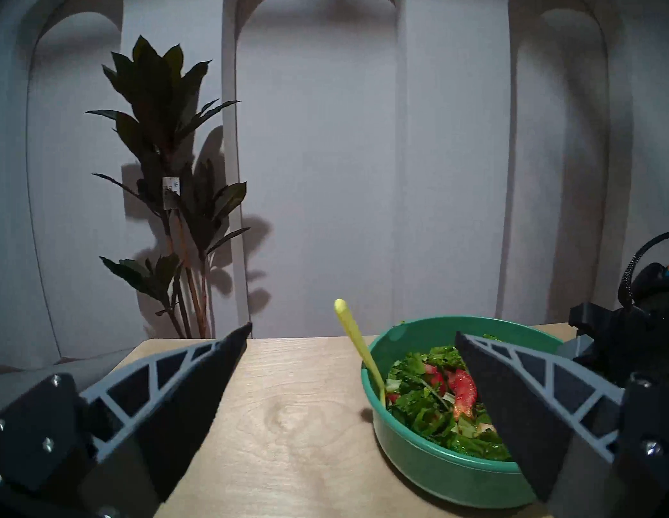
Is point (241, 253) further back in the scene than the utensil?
yes
